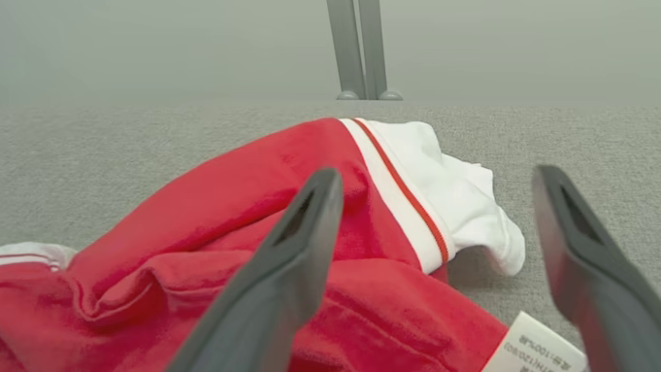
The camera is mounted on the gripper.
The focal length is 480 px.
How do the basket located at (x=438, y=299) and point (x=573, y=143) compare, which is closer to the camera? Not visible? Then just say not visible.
not visible
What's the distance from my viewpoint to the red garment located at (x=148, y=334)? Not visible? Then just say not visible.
18.7 cm
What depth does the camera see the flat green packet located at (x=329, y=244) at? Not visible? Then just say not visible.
not visible
